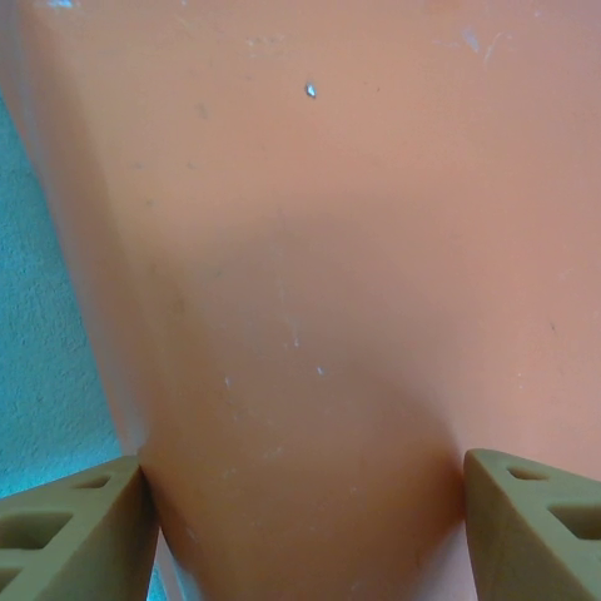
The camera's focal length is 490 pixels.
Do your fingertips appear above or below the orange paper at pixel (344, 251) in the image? Below.
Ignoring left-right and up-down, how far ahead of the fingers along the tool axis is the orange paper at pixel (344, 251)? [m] Approx. 0.009m.
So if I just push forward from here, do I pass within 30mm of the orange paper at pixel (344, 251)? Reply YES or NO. NO.
